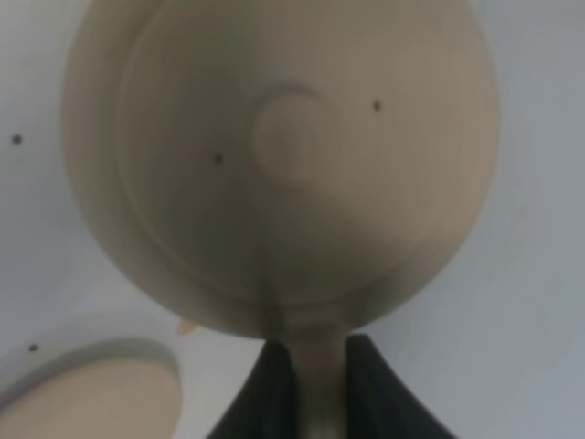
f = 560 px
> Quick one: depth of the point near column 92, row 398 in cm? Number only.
25.0
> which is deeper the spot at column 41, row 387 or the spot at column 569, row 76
spot at column 569, row 76
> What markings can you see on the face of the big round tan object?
It has a couple of small dark dots on its face.
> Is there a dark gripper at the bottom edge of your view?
Yes, dark gripper fingers show at the bottom edge.
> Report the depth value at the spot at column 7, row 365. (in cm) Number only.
21.4
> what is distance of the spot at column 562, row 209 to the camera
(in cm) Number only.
33.2
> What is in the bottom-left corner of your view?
It is part of a rounded tan object with a greyish rim, cut off by the edge of the photo.
